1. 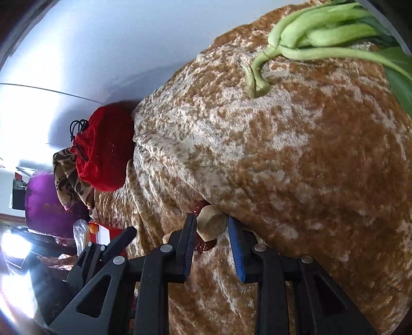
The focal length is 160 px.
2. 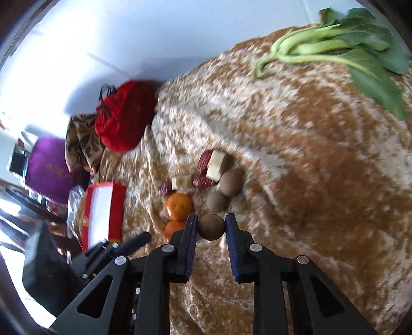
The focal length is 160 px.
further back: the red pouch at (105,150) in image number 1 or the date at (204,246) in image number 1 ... The red pouch.
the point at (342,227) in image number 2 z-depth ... 9.1 centimeters.
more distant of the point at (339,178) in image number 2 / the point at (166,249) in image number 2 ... The point at (339,178) in image number 2.
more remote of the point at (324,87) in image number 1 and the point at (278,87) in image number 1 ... The point at (278,87) in image number 1.
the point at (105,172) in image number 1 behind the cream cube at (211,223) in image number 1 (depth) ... 10.4 centimeters.
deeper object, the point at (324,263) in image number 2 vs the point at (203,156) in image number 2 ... The point at (203,156) in image number 2.
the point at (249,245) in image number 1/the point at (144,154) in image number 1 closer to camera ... The point at (249,245) in image number 1.
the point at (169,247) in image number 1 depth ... 8.0 centimeters.
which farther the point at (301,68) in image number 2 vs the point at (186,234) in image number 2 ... The point at (301,68) in image number 2.
